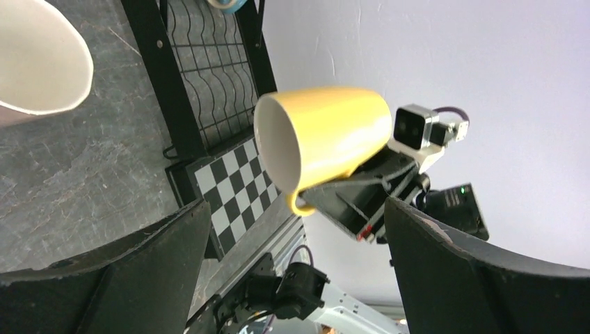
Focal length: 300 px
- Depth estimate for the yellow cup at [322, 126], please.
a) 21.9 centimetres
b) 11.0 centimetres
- a) 21.9 centimetres
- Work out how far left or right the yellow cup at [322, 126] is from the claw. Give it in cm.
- right 1.9 centimetres
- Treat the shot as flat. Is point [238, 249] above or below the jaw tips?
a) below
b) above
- a) below
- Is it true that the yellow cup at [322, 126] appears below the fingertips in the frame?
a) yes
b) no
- b) no
